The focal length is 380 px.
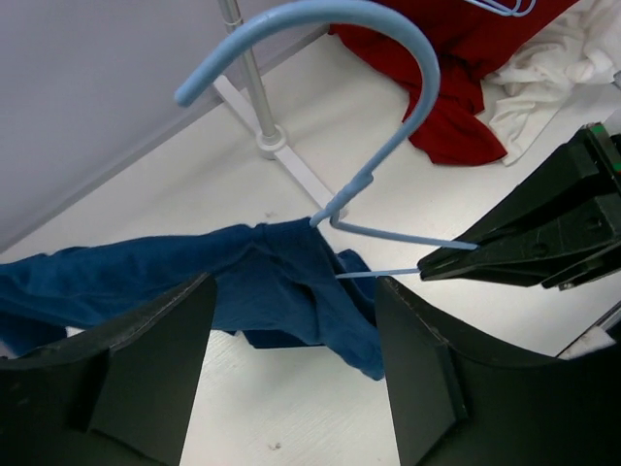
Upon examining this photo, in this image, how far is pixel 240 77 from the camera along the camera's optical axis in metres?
0.756

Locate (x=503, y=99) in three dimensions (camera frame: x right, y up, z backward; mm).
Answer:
(339, 241, -649)

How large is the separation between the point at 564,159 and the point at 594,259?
7.0 centimetres

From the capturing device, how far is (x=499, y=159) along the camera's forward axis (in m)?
0.637

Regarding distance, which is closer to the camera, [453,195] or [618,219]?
[618,219]

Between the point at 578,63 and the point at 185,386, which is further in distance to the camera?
the point at 578,63

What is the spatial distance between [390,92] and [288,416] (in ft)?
1.920

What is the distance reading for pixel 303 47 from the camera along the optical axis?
773 mm

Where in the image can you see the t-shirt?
(272, 272)

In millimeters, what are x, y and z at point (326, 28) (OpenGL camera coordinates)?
(41, 430, -770)

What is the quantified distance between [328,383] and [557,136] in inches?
22.15

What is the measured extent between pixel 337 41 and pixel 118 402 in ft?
2.696

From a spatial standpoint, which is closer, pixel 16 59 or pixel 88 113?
pixel 16 59

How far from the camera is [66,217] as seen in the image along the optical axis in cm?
71.1

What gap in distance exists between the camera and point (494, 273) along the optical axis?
10.04 inches

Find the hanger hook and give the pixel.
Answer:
(424, 62)

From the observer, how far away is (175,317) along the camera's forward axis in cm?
10.6

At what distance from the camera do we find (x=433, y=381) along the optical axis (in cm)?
8.0

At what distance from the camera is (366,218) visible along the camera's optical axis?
635mm
